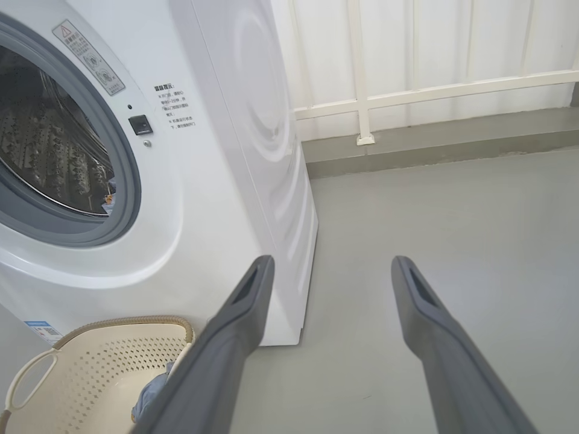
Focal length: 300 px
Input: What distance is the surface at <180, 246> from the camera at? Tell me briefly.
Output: The surface at <180, 246> has a depth from the camera of 453 mm.
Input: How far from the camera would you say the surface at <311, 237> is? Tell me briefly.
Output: The camera is separated from the surface at <311, 237> by 788 mm.
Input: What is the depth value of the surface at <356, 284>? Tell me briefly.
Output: Relative to the camera, the surface at <356, 284> sits at a depth of 689 mm.
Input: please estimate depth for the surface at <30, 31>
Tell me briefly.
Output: The camera is separated from the surface at <30, 31> by 323 mm.
